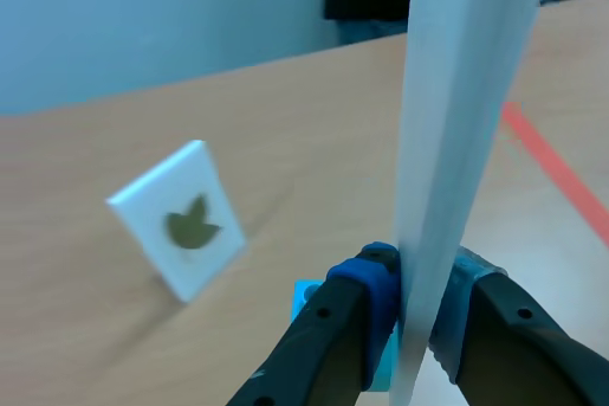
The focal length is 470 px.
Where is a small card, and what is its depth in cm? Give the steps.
Location: (181, 220)
Edge pixels: (144, 253), (225, 195)
Size in pixels = sqrt((225 - 144)^2 + (253 - 195)^2) = 100 px
Physical size: about 6.2 cm
Distance from the camera = focal length * physical size / size in pixels = 470 * 6.2 / 100 = 29.1 cm
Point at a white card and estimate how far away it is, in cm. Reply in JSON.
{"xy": [458, 94], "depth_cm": 5.9}
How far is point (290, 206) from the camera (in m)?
0.363
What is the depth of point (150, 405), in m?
0.274
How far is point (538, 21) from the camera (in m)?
0.510
